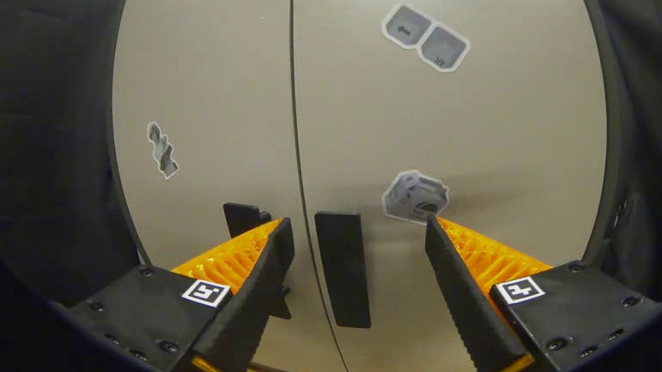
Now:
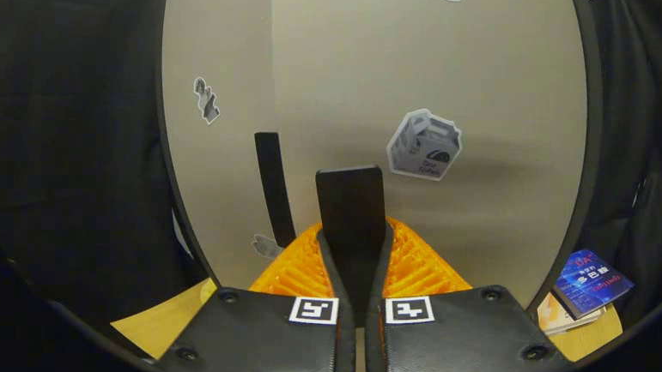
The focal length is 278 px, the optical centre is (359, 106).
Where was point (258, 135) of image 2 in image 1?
[227, 206]
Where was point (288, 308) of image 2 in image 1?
on the gripper
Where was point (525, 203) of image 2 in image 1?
hidden
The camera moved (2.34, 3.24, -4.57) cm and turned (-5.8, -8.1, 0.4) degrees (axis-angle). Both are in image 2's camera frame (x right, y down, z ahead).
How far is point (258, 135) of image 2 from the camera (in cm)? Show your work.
Match in image 1: (227, 206)
Lens distortion: too large to triangulate
Depth by eye: about 26.2 cm
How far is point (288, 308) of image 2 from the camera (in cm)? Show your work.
Match in image 1: it moves with the camera, so can't triangulate
Depth by eye: about 6.1 cm
